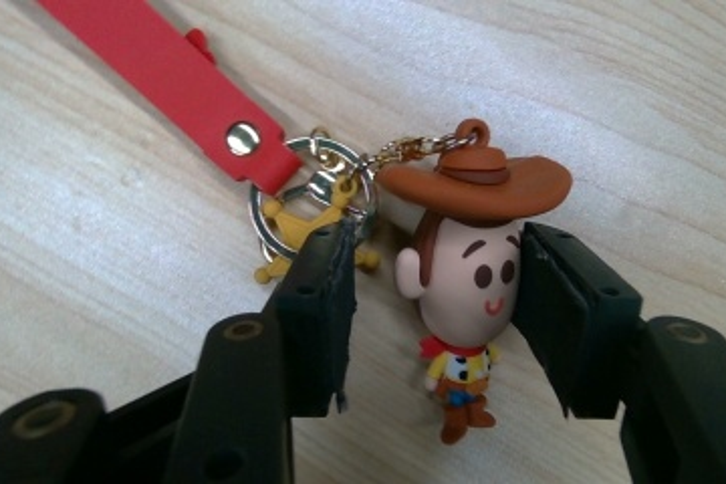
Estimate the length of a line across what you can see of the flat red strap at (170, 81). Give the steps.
Physical size ~ 1.6 cm
Edge pixels: (152, 102), (198, 51)
Apparent size = sqrt((198 - 152)**2 + (102 - 51)**2) = 69 px
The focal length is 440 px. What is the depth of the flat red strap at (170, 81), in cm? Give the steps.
Depth = focal length * physical size / apparent size = 440 * 1.6 / 69 = 10.2 cm
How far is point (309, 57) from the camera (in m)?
0.108
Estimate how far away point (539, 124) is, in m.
0.115
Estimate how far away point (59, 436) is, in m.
0.049
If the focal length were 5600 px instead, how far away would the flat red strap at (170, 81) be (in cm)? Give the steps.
Depth = focal length * physical size / apparent size = 5600 * 1.6 / 69 = 129.9 cm
